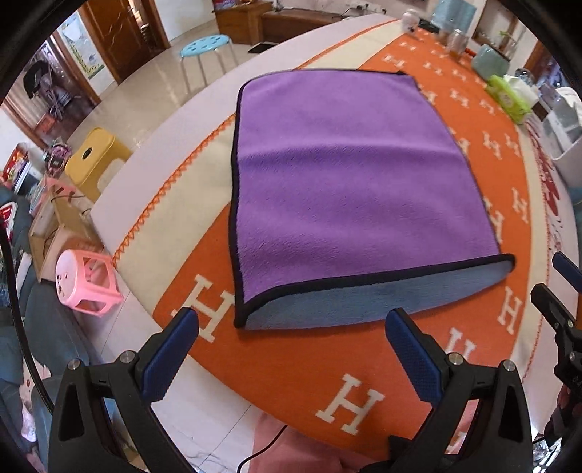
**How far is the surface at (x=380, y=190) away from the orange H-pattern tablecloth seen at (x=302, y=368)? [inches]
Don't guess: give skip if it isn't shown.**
Estimated: 6.8 in.

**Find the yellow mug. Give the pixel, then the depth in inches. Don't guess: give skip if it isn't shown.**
skip

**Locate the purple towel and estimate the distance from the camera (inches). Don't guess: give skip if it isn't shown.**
(x=349, y=189), 7.7 in

